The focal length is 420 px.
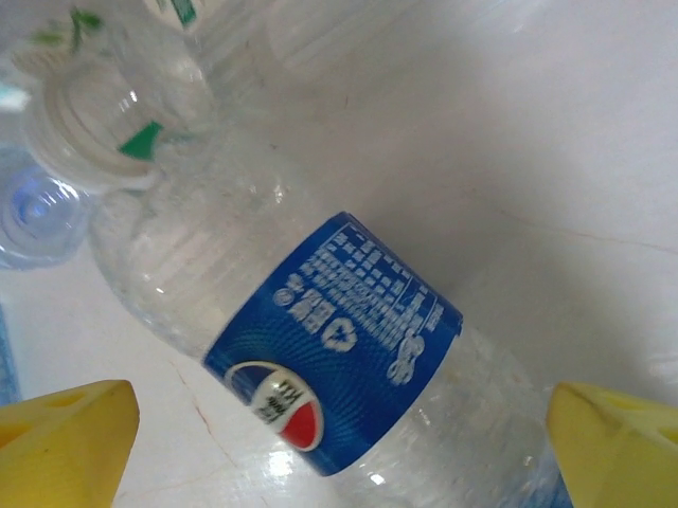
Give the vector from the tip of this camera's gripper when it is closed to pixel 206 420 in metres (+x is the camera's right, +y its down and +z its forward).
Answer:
(-0.057, 0.037, 0.082)

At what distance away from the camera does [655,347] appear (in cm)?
11.0

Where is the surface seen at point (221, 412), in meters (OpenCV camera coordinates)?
(-0.048, 0.066, 0.172)

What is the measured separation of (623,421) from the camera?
0.072m

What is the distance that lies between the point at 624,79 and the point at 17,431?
15.1cm

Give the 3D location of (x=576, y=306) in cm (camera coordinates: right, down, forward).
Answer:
(6.7, 1.5, 11.5)

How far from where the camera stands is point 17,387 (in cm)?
22.5

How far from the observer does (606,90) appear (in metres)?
0.105

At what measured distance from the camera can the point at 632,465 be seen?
0.068 metres

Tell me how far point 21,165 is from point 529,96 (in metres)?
0.178

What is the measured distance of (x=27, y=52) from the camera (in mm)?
133

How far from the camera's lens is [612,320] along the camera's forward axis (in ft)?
0.369

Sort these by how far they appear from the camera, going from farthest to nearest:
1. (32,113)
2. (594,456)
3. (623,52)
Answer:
(32,113)
(623,52)
(594,456)

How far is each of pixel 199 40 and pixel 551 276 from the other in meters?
0.137

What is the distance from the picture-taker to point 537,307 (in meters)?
0.119

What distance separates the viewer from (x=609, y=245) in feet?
0.362

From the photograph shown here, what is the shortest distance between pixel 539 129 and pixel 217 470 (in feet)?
0.585

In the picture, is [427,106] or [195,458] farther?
[195,458]

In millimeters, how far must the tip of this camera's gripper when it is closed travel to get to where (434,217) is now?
62

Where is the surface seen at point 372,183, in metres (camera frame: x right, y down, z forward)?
(0.011, -0.022, 0.132)

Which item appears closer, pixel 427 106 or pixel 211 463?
pixel 427 106

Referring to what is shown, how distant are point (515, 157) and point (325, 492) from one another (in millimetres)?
137

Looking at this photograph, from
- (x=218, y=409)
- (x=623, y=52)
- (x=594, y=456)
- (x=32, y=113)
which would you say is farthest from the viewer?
(x=218, y=409)

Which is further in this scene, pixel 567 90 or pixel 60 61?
pixel 60 61

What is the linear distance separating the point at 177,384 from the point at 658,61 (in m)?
0.197

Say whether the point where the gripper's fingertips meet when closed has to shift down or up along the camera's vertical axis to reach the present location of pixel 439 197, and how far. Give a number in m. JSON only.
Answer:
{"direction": "up", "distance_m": 0.051}

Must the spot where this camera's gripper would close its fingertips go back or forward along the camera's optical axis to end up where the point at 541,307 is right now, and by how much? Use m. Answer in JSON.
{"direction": "forward", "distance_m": 0.025}
